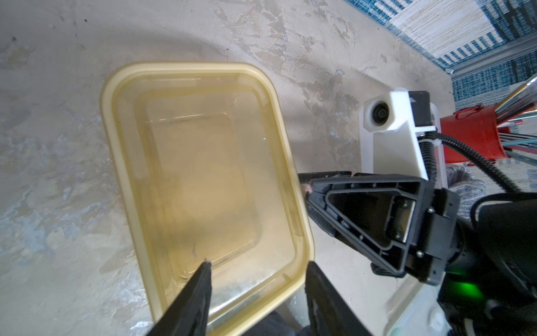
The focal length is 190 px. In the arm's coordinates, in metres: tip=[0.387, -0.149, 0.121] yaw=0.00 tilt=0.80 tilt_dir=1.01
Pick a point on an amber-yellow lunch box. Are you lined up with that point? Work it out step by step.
Amber-yellow lunch box: at (203, 174)
Going straight down, the gripper lands at: (209, 237)
Error right in the picture ~ -0.009 m
Error up in the picture ~ 0.056 m
Picture right, in the arm's axes = (cos(yaw), sin(yaw)) = (cos(0.00), sin(0.00)) = (1.000, 0.000)
Picture up, in the arm's axes = (-sin(yaw), cos(yaw)) = (0.000, 1.000)
Move = error right * picture right + error up * picture up = -0.009 * (1.000, 0.000) + 0.056 * (0.000, 1.000) = (-0.009, 0.056) m
Target = tip + move = (0.387, -0.149) + (-0.009, 0.056) = (0.378, -0.093) m
Distance to move = sqrt((-0.009)**2 + 0.056**2) = 0.057 m
Lined up (within 0.02 m)? 0.057 >= 0.02, so no
